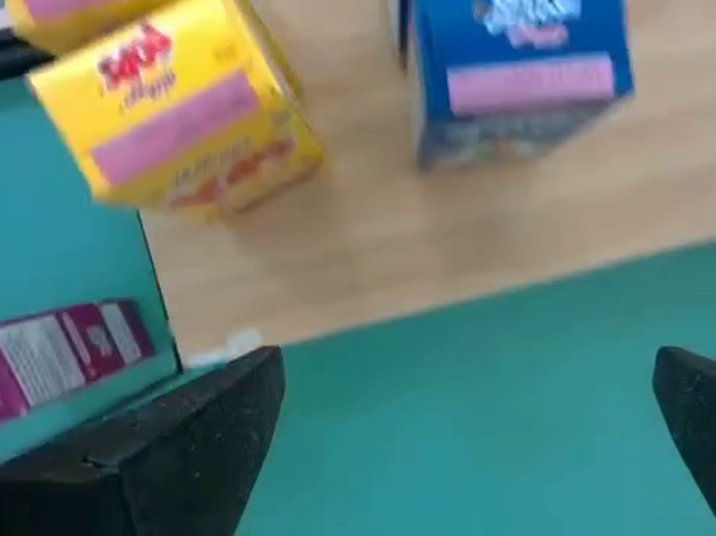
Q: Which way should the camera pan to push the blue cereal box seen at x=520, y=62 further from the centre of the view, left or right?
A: Left
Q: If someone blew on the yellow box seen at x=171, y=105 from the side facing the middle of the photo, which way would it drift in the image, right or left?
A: Left
